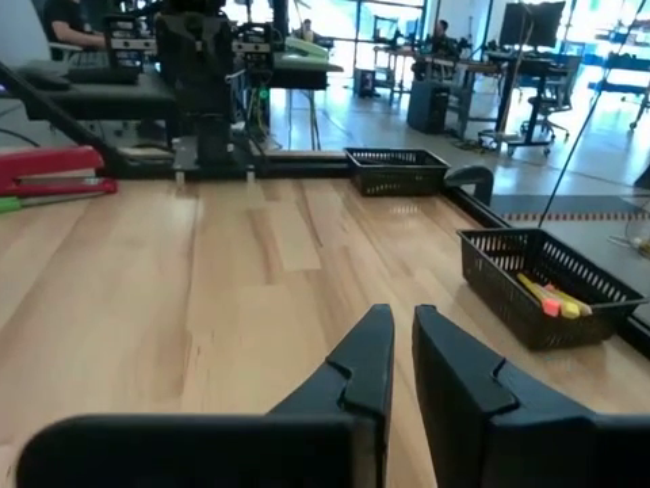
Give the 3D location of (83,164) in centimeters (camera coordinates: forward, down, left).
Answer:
(62.4, -10.7, 32.5)

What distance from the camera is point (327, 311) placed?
1.353 feet

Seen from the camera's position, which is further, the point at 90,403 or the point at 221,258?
the point at 221,258

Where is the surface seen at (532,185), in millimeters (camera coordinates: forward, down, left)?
(3381, -473, -1666)

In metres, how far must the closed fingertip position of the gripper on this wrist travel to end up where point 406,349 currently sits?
0.27

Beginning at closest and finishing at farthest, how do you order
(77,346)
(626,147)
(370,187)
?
(77,346) → (370,187) → (626,147)

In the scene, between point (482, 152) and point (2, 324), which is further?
point (482, 152)

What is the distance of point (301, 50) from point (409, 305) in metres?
0.94

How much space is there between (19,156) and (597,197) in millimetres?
3761

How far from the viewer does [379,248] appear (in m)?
0.53

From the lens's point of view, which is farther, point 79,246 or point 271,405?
point 79,246

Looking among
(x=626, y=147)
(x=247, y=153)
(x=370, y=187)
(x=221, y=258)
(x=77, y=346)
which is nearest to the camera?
(x=77, y=346)

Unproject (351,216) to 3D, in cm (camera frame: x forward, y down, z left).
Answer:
(62.0, -3.9, -3.9)

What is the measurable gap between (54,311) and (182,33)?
0.31 meters

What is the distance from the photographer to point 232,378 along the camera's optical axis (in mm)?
329

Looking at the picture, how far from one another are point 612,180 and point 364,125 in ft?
7.62

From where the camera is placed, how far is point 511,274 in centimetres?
47.9

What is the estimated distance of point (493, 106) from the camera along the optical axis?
4.70 meters

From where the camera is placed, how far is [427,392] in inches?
3.62

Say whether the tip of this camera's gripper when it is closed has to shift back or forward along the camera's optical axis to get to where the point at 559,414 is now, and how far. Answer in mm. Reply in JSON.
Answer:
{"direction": "back", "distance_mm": 53}

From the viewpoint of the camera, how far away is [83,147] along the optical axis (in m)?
0.63

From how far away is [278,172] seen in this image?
0.75 m

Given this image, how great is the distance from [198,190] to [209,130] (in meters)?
0.10

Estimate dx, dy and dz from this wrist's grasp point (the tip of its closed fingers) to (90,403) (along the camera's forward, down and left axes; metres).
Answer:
(0.197, 0.086, 0.176)

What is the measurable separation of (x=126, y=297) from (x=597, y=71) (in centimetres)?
525.0

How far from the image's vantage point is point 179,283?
0.44m

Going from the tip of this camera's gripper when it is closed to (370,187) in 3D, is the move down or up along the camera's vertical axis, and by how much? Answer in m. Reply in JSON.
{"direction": "up", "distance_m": 0.107}
